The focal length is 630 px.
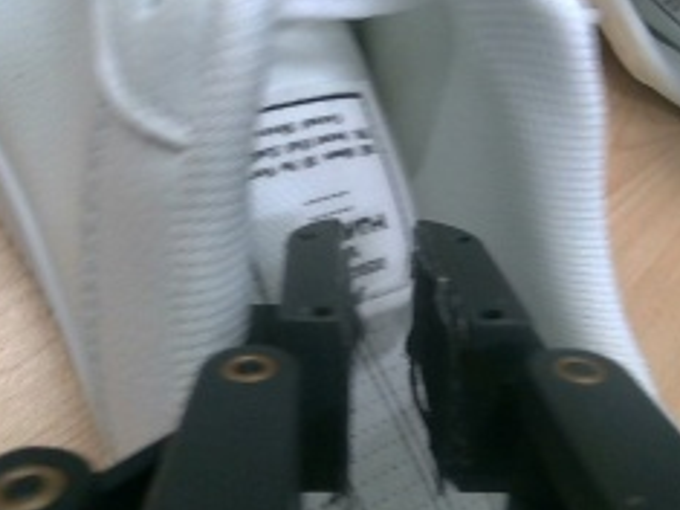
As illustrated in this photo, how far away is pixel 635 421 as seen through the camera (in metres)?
0.065

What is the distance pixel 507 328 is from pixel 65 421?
108 millimetres

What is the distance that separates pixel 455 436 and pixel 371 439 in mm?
54

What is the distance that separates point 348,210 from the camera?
115mm

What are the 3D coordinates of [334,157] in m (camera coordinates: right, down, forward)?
(-0.001, -0.019, 0.122)

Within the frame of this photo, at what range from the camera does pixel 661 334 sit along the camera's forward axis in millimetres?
216

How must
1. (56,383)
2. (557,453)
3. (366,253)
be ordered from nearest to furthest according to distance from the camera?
(557,453) < (366,253) < (56,383)

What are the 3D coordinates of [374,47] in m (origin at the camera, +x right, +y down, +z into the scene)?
(0.007, -0.042, 0.131)

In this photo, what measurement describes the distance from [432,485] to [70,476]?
9.3cm

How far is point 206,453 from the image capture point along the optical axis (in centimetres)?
6.1

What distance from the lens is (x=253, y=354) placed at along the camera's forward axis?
0.077 meters

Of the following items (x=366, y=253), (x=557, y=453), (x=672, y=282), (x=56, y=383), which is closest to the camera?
(x=557, y=453)

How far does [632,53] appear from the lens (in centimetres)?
24.4

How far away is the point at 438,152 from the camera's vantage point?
11.8cm

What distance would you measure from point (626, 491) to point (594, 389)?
0.056 feet

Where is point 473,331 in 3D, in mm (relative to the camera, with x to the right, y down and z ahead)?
(17, 10, 80)

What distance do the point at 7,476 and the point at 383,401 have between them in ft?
0.285

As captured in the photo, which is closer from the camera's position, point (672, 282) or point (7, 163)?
point (7, 163)

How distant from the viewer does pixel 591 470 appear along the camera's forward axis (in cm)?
5.8

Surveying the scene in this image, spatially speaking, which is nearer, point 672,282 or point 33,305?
point 33,305

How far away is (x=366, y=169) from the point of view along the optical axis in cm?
12.4

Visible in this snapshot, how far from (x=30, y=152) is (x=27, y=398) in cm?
5.6
